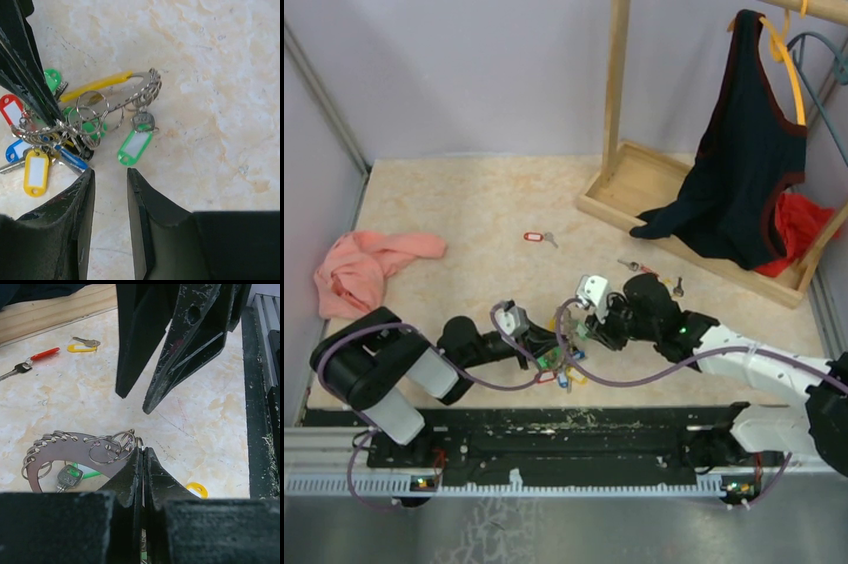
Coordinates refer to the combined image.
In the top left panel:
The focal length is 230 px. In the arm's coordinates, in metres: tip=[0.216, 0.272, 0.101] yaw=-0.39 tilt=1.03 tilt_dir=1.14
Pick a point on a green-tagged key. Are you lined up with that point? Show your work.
Green-tagged key: at (136, 143)
Going straight down, the gripper lands at: (106, 175)
Error right in the image ~ 0.029 m
Error up in the image ~ 0.034 m
Image right, in the arm's axes = (cos(yaw), sin(yaw)) = (cos(-0.39), sin(-0.39)) = (0.925, -0.380)
Image up, in the arm's axes = (-sin(yaw), cos(yaw)) = (0.380, 0.925)
Move = error right * image right + error up * image up = 0.029 * (0.925, -0.380) + 0.034 * (0.380, 0.925) = (0.040, 0.020) m
Goal = tip + move = (0.216, 0.272) + (0.040, 0.020) = (0.256, 0.292) m
Distance to move = sqrt(0.040**2 + 0.020**2) = 0.045 m
Lined up (within 0.02 m)? 0.045 >= 0.02, so no
